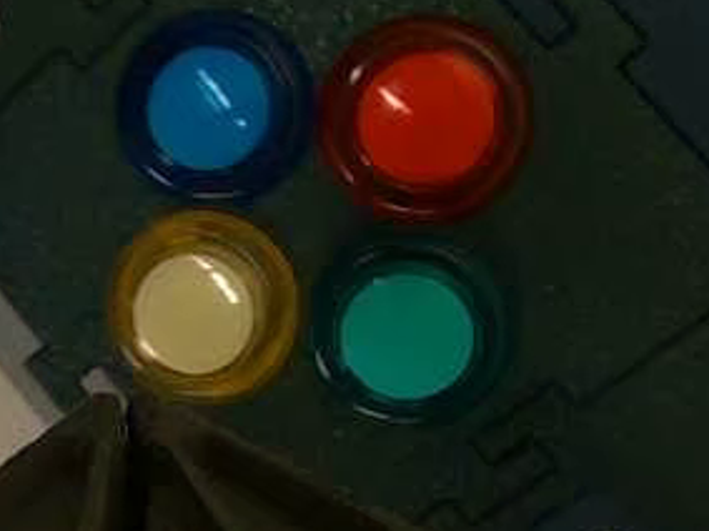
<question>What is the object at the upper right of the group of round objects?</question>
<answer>It is a round red button with a darker red, translucent-looking rim.</answer>
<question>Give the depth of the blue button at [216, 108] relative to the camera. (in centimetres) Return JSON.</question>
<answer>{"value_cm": 17.3}</answer>
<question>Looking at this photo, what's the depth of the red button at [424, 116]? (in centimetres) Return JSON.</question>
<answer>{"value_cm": 17.2}</answer>
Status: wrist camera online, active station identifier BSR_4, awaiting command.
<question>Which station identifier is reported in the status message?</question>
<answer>BSR_4</answer>
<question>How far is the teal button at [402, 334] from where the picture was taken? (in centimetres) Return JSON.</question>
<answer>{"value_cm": 17.4}</answer>
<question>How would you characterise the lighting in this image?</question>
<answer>Dim, with small bright reflections</answer>
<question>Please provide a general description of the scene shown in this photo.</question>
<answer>Four round, button-like objects in blue, red, yellow and green are arranged in a two-by-two grid on a dark surface marked with angular lines. Part of a dark gripper is visible at the lower left, near a pale area at the edge of the image.</answer>
